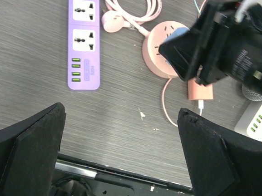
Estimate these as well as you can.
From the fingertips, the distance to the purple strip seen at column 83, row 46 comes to 7.5 in.
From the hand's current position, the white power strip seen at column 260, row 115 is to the right.
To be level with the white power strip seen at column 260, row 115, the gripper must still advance 4.8 in.
